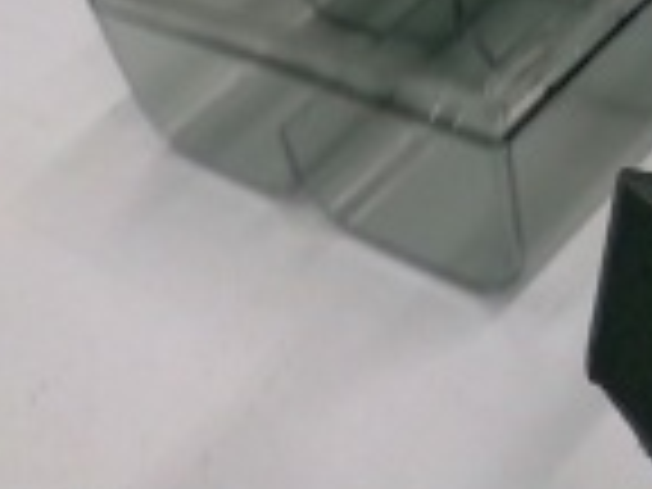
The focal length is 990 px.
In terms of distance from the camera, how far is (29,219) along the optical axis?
25.9cm

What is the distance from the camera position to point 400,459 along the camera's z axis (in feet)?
0.597

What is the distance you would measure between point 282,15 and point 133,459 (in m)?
0.145

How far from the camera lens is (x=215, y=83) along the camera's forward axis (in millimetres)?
224

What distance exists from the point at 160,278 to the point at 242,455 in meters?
0.057

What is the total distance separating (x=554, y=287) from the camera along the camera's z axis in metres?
0.203

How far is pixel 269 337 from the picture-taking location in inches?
8.27

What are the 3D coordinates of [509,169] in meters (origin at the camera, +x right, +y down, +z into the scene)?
(0.031, -0.013, 0.176)

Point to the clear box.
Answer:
(450, 33)

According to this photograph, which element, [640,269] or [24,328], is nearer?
[640,269]

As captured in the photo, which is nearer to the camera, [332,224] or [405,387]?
[405,387]

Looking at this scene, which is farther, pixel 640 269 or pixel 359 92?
pixel 359 92

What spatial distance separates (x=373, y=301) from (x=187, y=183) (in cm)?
6.9

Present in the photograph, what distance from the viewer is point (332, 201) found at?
226 mm

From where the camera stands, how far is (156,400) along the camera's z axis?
0.205 m

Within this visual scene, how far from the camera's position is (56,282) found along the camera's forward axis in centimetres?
23.9

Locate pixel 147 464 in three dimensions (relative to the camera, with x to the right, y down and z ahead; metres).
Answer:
(-0.036, 0.044, 0.194)

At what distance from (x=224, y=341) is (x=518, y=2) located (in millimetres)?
122
